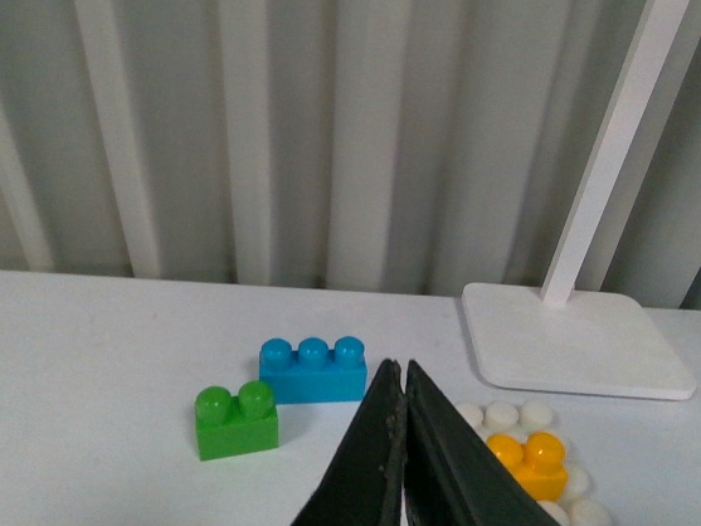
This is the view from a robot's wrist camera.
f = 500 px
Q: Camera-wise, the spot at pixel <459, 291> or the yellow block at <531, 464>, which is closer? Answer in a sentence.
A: The yellow block at <531, 464> is the nearer one.
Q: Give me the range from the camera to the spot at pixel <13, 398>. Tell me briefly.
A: Depth: 44.7 centimetres.
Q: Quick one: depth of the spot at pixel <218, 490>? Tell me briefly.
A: 37.8 centimetres.
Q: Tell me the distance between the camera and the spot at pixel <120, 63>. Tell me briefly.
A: 52.7 centimetres, roughly.
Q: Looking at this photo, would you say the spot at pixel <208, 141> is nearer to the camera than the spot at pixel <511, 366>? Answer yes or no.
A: No
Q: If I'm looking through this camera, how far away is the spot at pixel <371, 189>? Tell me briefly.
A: 60.0 centimetres or so.
